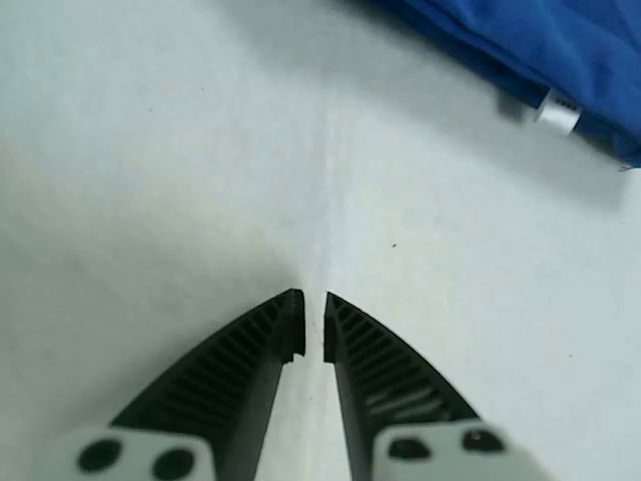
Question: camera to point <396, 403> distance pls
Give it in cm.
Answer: Roughly 8.8 cm from the viewpoint.

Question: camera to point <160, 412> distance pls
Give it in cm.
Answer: Roughly 8.4 cm from the viewpoint.

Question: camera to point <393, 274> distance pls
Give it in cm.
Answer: Roughly 14.2 cm from the viewpoint.

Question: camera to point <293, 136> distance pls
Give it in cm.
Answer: Roughly 13.1 cm from the viewpoint.

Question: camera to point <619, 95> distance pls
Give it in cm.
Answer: Roughly 14.0 cm from the viewpoint.

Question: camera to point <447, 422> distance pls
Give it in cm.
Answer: Roughly 8.3 cm from the viewpoint.

